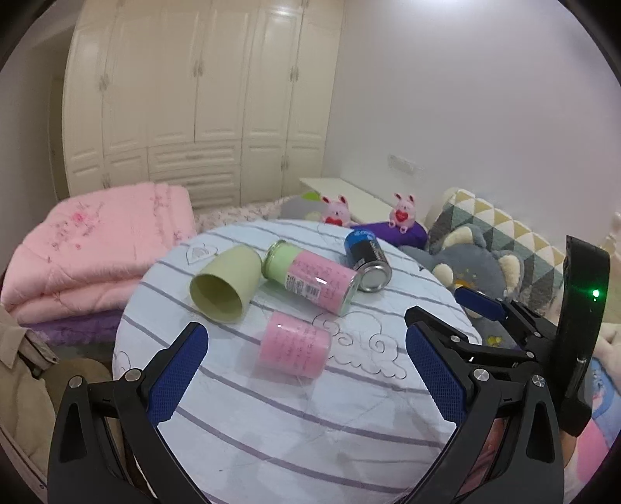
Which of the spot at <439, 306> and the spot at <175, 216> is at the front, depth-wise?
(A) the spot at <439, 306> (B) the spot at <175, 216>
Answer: A
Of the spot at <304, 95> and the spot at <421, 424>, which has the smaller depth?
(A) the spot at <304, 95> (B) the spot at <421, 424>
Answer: B
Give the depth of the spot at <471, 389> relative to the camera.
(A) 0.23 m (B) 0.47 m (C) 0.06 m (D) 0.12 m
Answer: C
